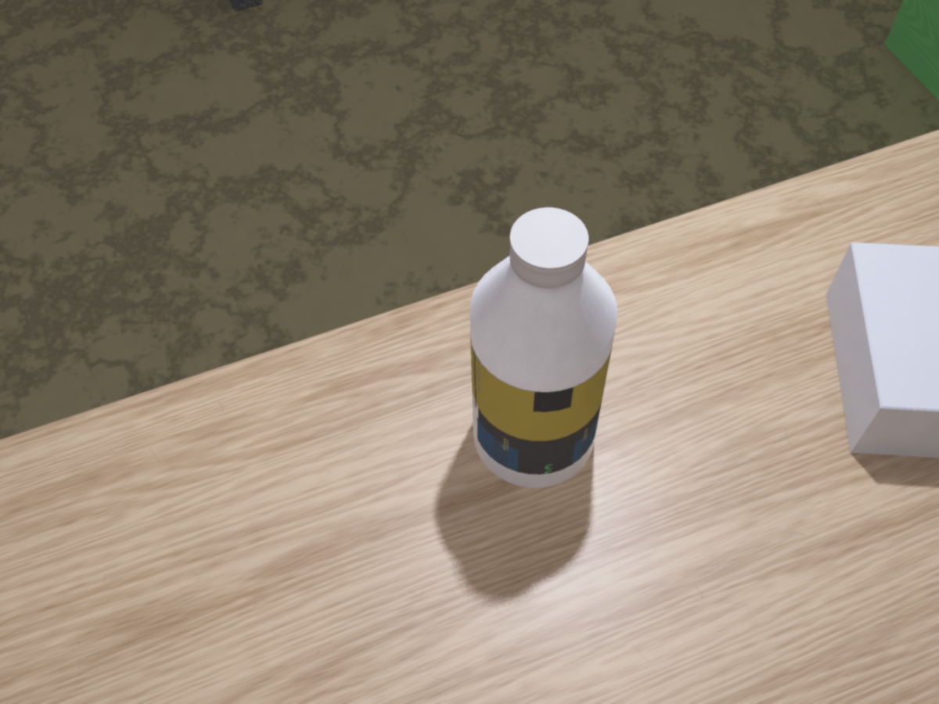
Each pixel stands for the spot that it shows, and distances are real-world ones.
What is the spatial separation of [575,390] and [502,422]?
43mm

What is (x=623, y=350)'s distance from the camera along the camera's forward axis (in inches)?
20.94

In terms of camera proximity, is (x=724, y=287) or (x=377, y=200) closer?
(x=724, y=287)

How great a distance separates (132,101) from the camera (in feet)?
6.070

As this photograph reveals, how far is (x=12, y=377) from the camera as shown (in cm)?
151.3

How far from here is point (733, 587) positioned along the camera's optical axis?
45.8cm

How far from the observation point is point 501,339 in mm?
397

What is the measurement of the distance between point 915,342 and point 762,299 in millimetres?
93

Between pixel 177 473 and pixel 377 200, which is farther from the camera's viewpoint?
pixel 377 200

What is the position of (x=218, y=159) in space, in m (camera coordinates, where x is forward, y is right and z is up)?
(1.761, -0.454, 0.348)

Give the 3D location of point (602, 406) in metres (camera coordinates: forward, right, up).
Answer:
(0.513, 0.070, -0.029)

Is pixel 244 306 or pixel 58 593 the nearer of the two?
pixel 58 593

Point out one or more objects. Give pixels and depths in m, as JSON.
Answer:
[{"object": "bottle", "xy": [540, 352], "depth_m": 0.393}]

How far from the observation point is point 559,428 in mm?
438

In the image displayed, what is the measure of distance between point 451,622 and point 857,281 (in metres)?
0.267

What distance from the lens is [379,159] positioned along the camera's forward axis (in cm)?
175.5

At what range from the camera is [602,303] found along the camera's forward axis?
0.399 metres

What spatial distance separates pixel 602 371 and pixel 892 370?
15.2 cm
